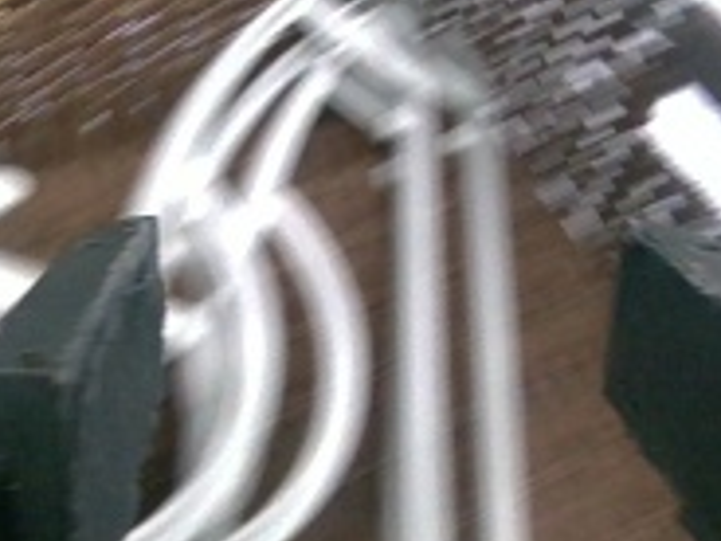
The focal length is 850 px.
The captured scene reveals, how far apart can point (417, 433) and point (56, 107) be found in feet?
0.62

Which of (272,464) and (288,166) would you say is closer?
(272,464)

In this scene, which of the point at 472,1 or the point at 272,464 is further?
the point at 472,1

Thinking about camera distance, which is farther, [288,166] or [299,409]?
[288,166]

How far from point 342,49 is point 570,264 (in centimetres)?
12.3

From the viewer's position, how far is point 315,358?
29.4 cm

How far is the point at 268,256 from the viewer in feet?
1.03

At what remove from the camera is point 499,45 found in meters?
0.33

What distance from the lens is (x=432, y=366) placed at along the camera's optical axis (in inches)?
11.53

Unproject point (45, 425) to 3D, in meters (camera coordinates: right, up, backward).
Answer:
(-0.025, -0.012, -0.067)

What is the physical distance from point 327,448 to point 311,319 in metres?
0.05

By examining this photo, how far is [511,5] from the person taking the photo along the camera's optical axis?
1.027 ft

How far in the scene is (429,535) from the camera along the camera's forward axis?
26.3cm

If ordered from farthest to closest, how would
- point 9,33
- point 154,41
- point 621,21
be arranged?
point 154,41 > point 9,33 > point 621,21

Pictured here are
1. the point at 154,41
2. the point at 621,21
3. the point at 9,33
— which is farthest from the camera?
the point at 154,41

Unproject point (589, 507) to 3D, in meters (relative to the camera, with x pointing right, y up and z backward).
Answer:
(0.072, -0.074, -0.276)

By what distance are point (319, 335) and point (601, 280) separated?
10.8cm

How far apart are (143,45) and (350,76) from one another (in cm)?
8.4

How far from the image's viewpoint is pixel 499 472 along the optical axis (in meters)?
0.28

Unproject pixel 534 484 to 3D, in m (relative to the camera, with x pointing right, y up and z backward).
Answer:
(0.055, -0.068, -0.279)

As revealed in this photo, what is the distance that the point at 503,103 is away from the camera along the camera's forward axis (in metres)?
0.34

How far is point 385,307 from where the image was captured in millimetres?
308

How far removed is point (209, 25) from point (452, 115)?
0.347 feet
